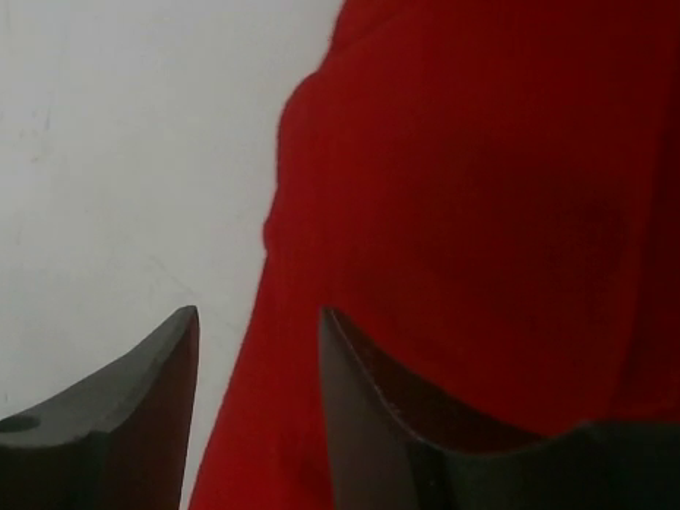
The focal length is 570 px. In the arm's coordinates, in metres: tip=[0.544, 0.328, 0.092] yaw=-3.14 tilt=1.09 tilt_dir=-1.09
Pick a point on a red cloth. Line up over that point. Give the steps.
Red cloth: pixel (502, 179)
Spot straight below the gripper: (354, 309)
Gap right in the image ≈ 0.049 m
Gap up in the image ≈ 0.038 m
Image right, in the arm's axes = (cos(yaw), sin(yaw)) = (cos(-3.14), sin(-3.14)) = (-1.000, -0.002)
Image up, in the arm's axes = (-sin(yaw), cos(yaw)) = (0.002, -1.000)
Move = gap right × image right + gap up × image up = 0.049 × (-1.000, -0.002) + 0.038 × (0.002, -1.000) = (-0.049, -0.038) m
Goal = tip + move = (0.544, 0.328) + (-0.049, -0.038) = (0.495, 0.290) m
Length of the move = √((-0.049)² + (-0.038)²) = 0.062 m
Lined up to begin with (within 0.02 m)? 0.062 ≥ 0.02, so no
